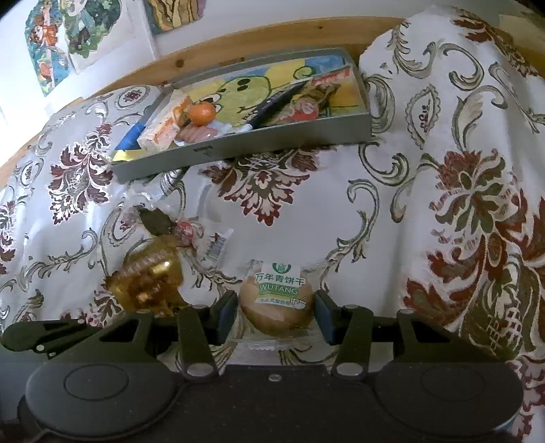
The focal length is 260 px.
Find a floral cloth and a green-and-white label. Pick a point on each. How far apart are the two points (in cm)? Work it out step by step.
Floral cloth: pixel (426, 217), depth ~ 15.6 cm
Green-and-white label: pixel (279, 280), depth ~ 14.3 cm
Gap across the image ~ 11.1 cm
Depth gap = 15.6 - 14.3 = 1.3 cm
Distance = sqrt(gap across the image**2 + depth gap**2) = sqrt(11.1**2 + 1.3**2) = 11.2 cm
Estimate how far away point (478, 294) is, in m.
0.119
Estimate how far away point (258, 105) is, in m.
0.339
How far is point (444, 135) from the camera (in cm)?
15.9
